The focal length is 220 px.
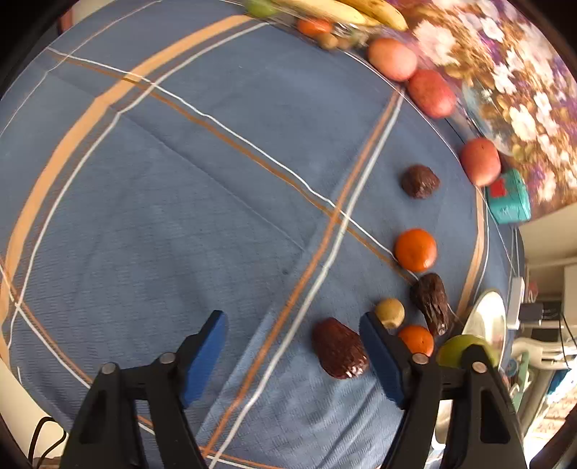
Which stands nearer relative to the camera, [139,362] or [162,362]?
[162,362]

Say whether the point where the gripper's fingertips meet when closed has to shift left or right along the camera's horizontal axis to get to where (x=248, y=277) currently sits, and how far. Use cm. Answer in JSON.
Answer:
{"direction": "left", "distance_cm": 2.7}

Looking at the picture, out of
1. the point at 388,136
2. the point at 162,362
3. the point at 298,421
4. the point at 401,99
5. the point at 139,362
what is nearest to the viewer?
the point at 162,362

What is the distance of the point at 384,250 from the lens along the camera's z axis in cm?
17.4

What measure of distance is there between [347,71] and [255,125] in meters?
0.16

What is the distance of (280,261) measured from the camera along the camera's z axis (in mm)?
143

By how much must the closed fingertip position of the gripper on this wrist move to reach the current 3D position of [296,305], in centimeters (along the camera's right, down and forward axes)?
(0.3, 0.0, 1.3)

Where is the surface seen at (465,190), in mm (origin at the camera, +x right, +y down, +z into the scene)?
(250, -91, 238)

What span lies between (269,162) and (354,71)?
0.19 metres

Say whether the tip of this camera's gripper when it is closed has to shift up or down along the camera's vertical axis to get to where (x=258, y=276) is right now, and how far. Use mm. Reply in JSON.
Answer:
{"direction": "up", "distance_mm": 20}

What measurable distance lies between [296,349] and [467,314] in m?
0.24

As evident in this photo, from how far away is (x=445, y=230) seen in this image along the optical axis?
0.678 ft

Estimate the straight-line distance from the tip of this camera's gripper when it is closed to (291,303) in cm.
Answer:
1.2

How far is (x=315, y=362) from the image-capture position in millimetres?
144

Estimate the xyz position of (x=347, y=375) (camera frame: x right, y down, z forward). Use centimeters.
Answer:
(3.6, 7.9, 12.5)

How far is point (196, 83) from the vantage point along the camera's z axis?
13.2cm

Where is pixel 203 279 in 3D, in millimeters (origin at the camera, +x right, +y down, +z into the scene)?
(-53, 16, 126)

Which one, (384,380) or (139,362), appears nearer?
(384,380)

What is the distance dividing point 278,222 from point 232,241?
3.3cm

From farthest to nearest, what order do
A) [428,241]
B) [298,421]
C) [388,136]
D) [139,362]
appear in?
[388,136], [428,241], [298,421], [139,362]

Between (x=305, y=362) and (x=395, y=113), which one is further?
(x=395, y=113)

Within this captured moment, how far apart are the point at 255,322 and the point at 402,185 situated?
179 mm

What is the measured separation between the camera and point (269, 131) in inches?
5.89

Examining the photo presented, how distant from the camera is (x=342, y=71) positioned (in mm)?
186

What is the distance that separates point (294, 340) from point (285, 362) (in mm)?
17

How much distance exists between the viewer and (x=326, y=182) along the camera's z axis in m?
0.16

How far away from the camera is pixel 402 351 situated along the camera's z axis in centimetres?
7.6
